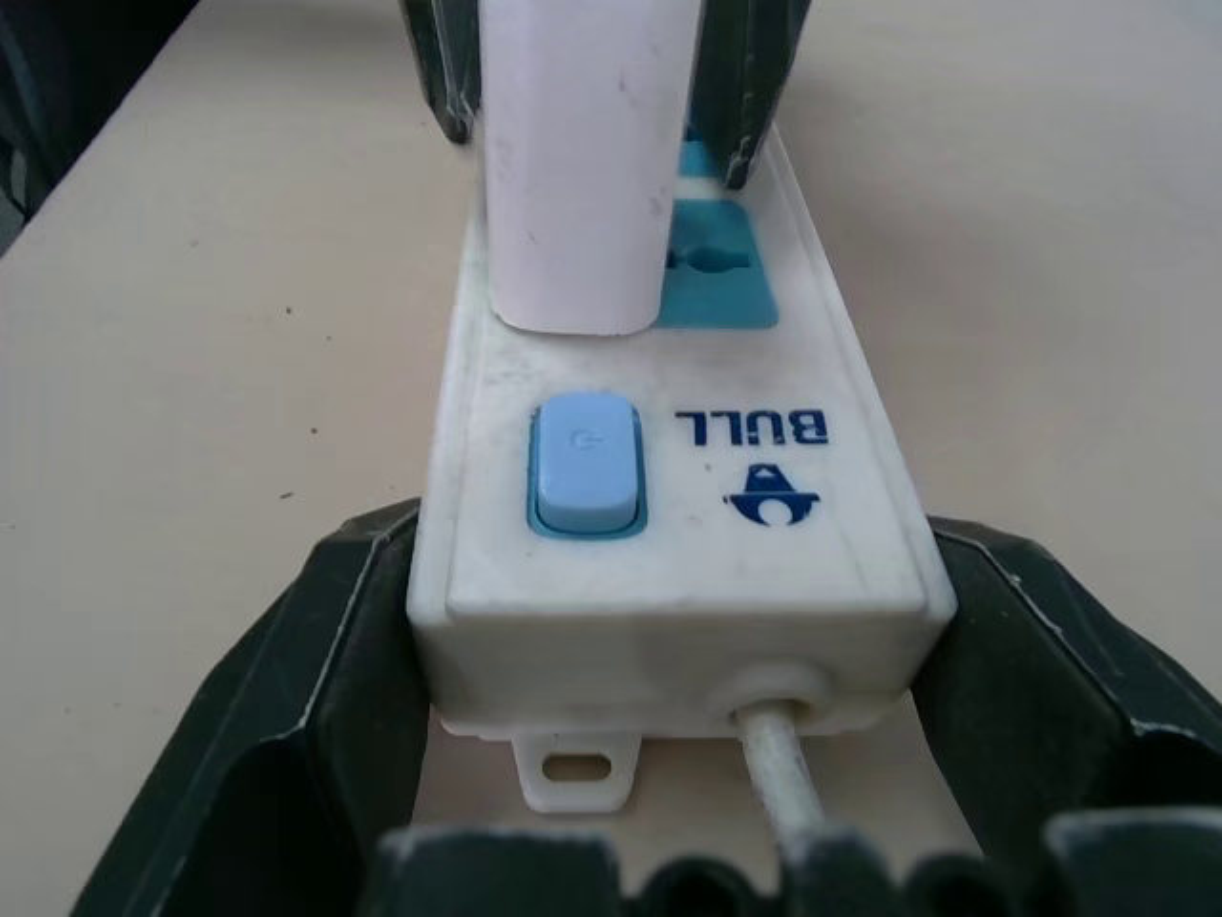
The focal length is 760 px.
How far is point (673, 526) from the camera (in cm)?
7.9
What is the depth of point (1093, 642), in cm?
6.4
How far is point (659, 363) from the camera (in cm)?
9.6
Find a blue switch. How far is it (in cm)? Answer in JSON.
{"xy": [585, 465], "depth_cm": 8.0}
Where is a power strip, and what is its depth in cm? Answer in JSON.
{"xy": [669, 574], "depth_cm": 7.5}
